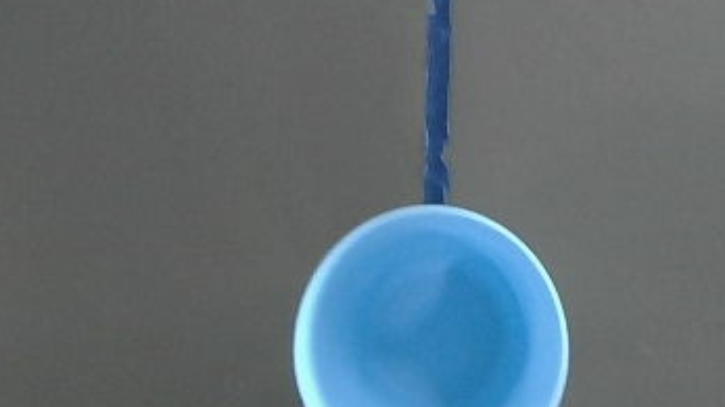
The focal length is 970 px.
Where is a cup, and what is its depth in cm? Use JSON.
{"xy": [429, 332], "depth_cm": 33.4}
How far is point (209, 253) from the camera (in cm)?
35.9
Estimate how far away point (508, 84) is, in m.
0.37
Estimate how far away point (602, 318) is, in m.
0.36
